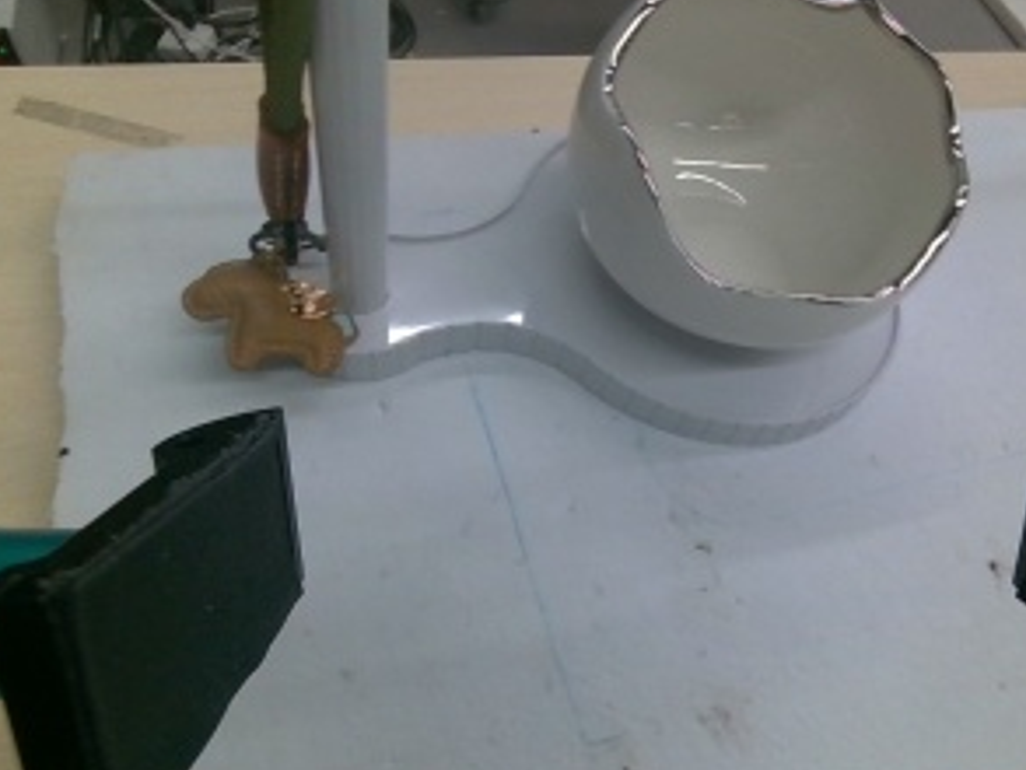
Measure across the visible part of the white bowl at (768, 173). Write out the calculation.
True size ≈ 13.3 cm
Edges: (572, 164), (961, 164)
Apparent size = 961 - 572 = 389 px
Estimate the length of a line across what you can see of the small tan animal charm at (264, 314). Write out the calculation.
True size ≈ 4.6 cm
Edges: (186, 311), (329, 318)
Apparent size = √((329 - 186)² + (318 - 311)²) = 143 px
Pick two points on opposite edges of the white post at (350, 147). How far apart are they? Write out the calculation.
True size ≈ 1.9 cm
Edges: (316, 147), (386, 147)
Apparent size = 386 - 316 = 70 px
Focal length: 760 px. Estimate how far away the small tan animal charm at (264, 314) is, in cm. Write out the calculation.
Depth = focal length × true size / apparent size = 760 × 4.6 / 143 = 24.4 cm
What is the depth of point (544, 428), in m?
0.27
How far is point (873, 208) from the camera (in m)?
0.28
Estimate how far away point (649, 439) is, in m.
0.28
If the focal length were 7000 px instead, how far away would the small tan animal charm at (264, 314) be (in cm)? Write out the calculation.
Depth = focal length × true size / apparent size = 7000 × 4.6 / 143 = 225.2 cm
